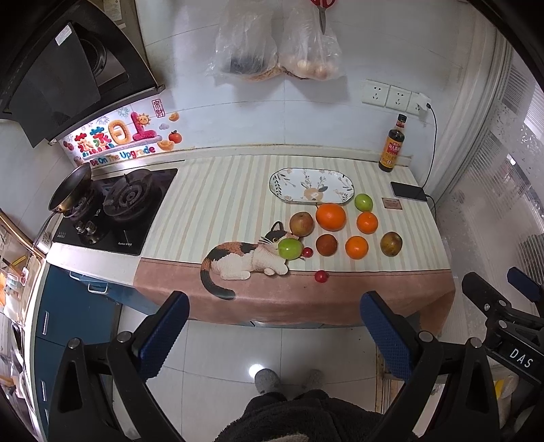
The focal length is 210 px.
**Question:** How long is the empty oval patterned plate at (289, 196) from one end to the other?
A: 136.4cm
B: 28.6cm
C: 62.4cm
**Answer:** B

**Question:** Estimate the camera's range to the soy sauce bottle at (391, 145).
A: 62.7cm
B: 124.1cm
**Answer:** A

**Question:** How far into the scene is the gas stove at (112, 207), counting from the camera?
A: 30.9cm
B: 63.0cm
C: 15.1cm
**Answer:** B

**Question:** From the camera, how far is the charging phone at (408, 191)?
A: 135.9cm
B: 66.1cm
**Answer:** B

